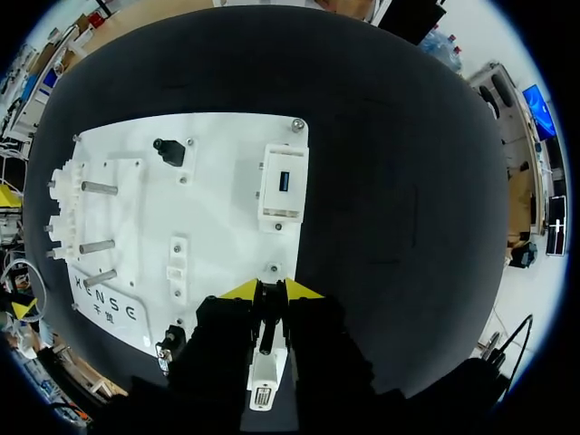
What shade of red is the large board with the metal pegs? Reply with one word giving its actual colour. White
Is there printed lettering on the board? Yes, there is.
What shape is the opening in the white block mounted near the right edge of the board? The opening is a narrow rectangle.
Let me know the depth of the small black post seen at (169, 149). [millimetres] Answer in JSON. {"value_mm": 101}
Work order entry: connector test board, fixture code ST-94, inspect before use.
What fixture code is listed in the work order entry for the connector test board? ST-94
